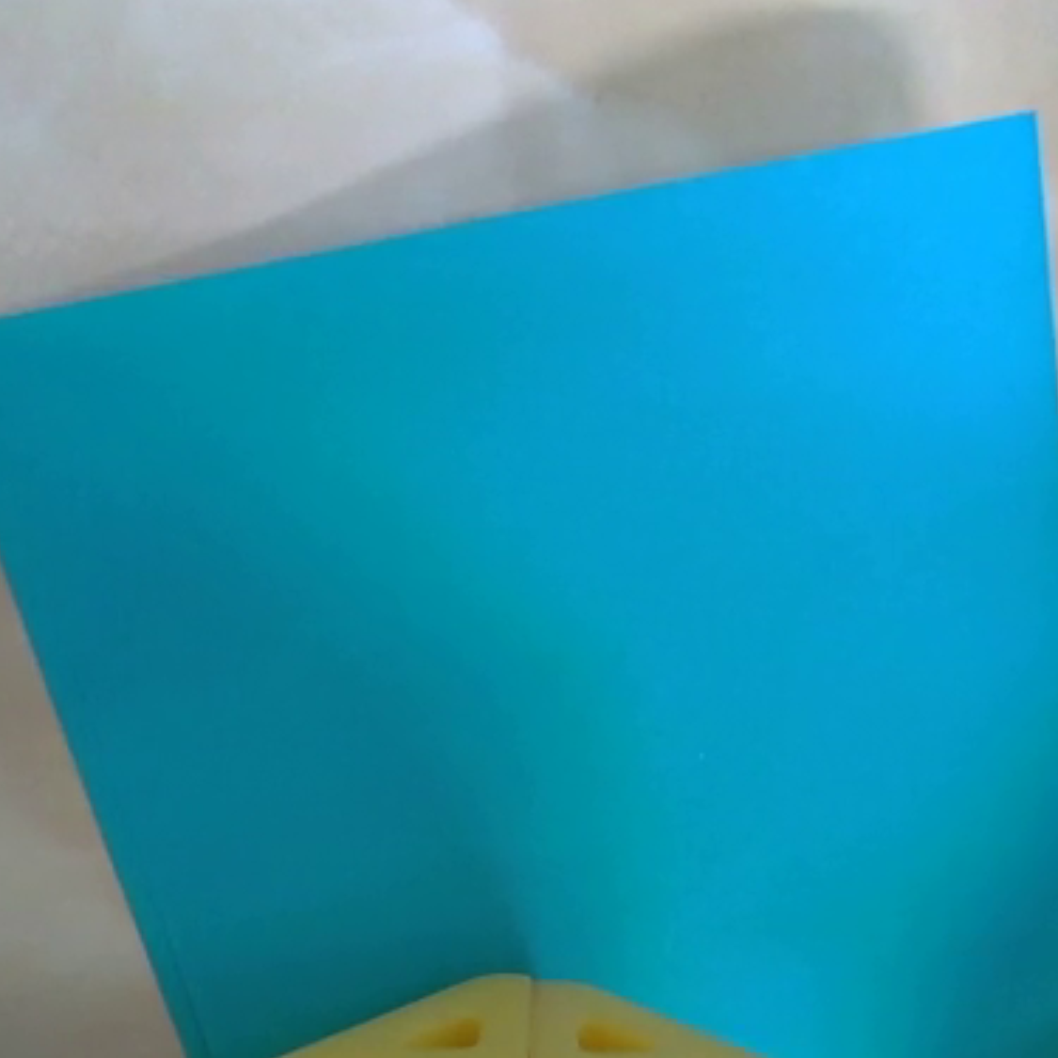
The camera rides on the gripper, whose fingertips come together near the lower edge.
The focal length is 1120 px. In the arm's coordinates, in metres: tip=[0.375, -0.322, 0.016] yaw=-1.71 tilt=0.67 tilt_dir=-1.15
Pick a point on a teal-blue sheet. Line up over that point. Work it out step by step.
Teal-blue sheet: pixel (551, 591)
Going straight down, the gripper lands at: (517, 1021)
Gap right in the picture: about -0.001 m
Gap up in the picture: about 0.037 m
Picture right, in the arm's axes = (cos(yaw), sin(yaw)) = (cos(-1.71), sin(-1.71)) = (-0.139, -0.990)
Picture up, in the arm's axes = (-sin(yaw), cos(yaw)) = (0.990, -0.139)
Move = gap right * picture right + gap up * picture up = -0.001 * (-0.139, -0.990) + 0.037 * (0.990, -0.139) = (0.037, -0.004) m
New position = tip + move = (0.375, -0.322) + (0.037, -0.004) = (0.412, -0.326) m
Length of the move = sqrt(0.037^2 + (-0.004)^2) = 0.037 m
Already lined up (within 0.02 m)? 0.037 >= 0.02, so no
